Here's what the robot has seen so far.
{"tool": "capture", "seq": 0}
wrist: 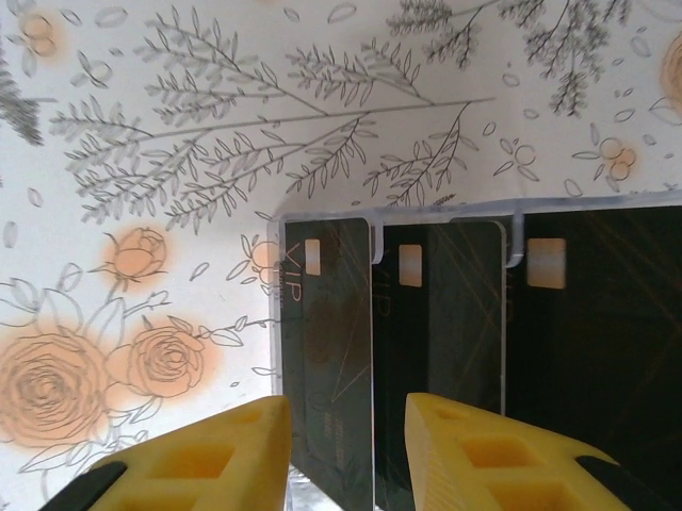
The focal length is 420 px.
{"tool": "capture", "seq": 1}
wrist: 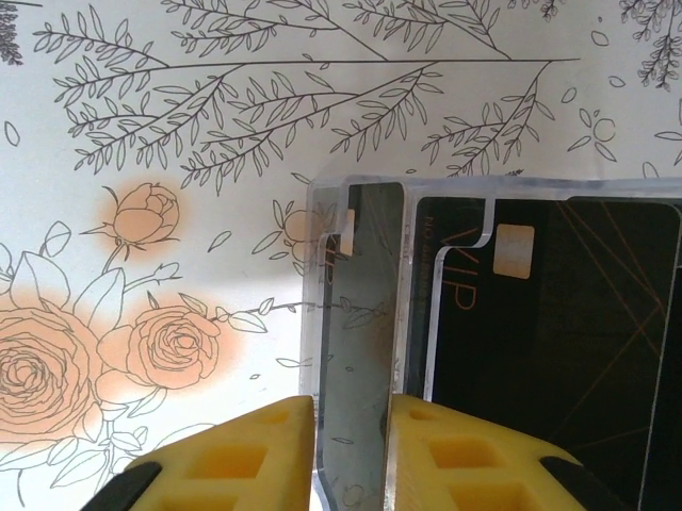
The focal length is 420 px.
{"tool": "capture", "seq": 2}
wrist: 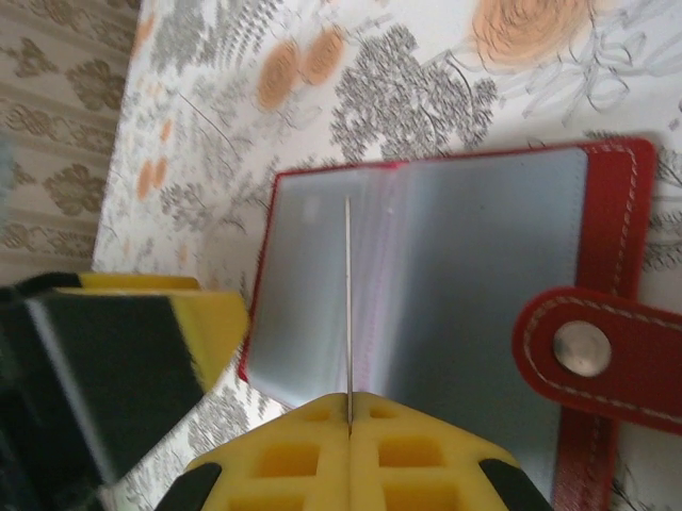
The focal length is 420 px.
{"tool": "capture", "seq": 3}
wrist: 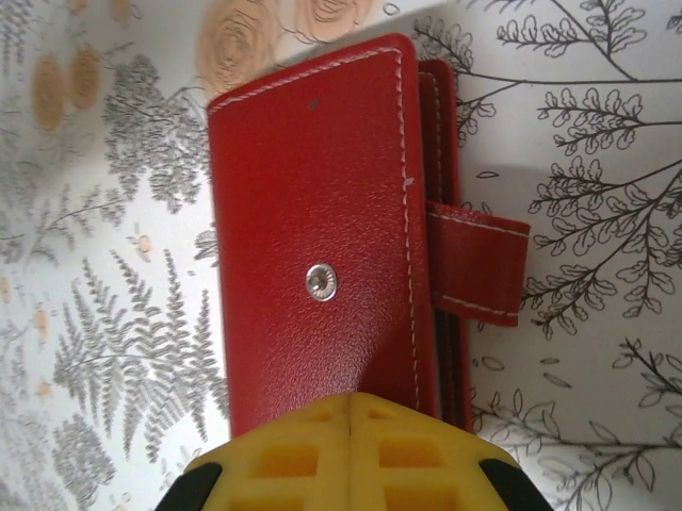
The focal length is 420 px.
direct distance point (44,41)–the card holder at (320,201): 21.8 centimetres
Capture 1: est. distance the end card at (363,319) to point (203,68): 8.3 centimetres
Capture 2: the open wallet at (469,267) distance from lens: 12.5 centimetres
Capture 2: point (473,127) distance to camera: 13.6 centimetres
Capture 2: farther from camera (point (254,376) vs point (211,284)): Point (211,284)
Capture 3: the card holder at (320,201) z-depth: 9.8 centimetres
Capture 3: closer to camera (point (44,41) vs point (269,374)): Point (269,374)
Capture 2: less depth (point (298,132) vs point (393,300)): Point (393,300)
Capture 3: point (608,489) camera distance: 8.8 centimetres
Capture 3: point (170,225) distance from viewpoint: 16.7 centimetres
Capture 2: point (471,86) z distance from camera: 13.9 centimetres
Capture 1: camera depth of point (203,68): 11.6 centimetres
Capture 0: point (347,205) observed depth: 15.5 centimetres
